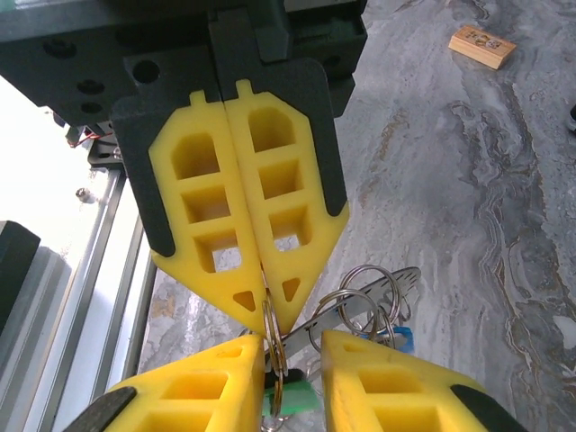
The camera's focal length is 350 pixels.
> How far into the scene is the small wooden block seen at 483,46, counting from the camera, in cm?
36.8 centimetres
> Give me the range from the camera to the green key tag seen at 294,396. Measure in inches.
3.8 inches
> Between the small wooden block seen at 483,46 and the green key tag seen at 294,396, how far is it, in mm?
410 millimetres
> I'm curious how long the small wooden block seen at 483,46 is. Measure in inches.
2.4 inches
